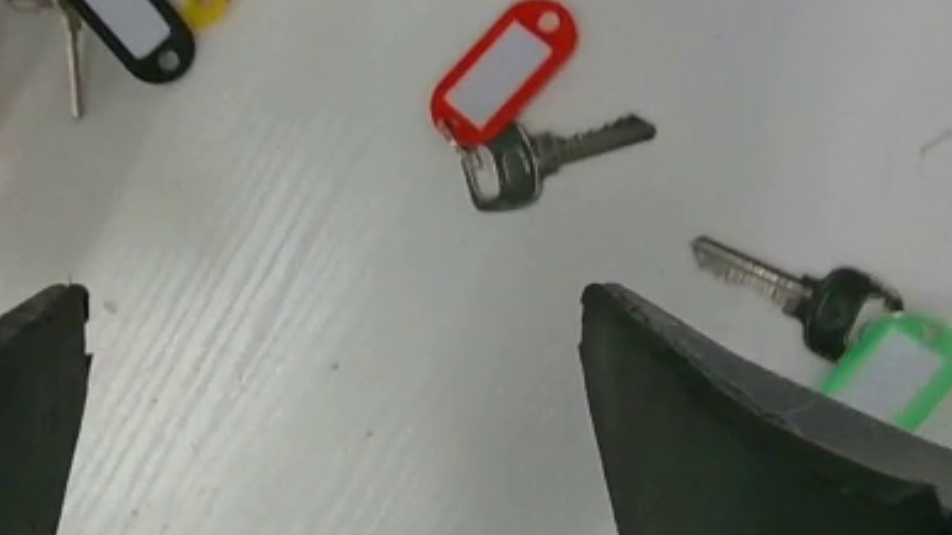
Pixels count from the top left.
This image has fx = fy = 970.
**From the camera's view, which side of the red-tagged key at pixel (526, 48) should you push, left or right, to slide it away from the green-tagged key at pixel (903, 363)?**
Right

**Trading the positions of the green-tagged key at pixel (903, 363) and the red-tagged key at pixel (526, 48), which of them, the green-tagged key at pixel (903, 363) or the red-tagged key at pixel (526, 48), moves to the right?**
The red-tagged key

